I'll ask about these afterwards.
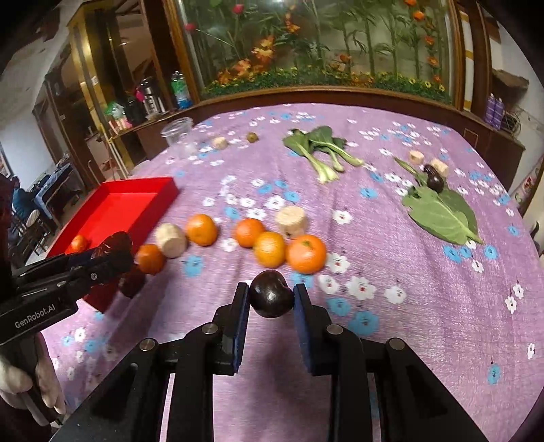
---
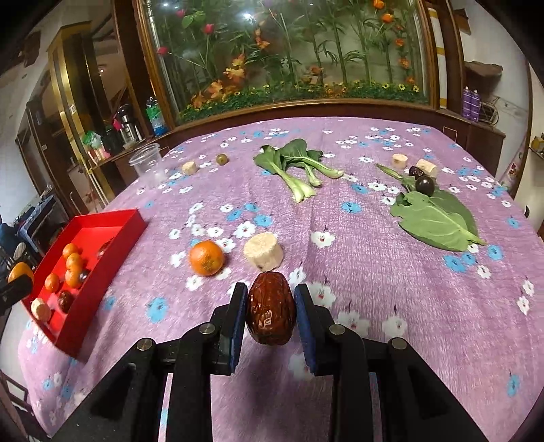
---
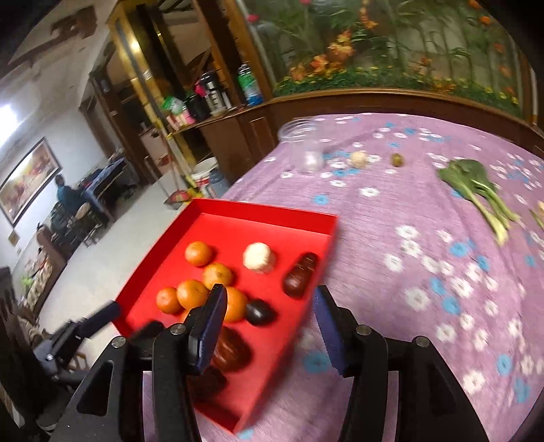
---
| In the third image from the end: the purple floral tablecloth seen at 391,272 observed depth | 173 mm |
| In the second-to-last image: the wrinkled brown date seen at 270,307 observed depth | 101 mm |
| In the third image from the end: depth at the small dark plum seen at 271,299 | 108 mm |
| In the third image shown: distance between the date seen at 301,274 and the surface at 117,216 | 3765 mm |
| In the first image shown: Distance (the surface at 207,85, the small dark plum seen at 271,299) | 1626 mm |
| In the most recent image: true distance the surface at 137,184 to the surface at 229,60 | 3122 mm |
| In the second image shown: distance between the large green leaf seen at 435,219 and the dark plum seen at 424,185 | 62 mm |
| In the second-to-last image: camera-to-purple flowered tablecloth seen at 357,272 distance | 167 mm |
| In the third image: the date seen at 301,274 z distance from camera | 189 mm |
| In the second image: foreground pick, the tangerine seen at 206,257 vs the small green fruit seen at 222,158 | The tangerine |
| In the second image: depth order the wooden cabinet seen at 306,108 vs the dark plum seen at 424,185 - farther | The wooden cabinet |
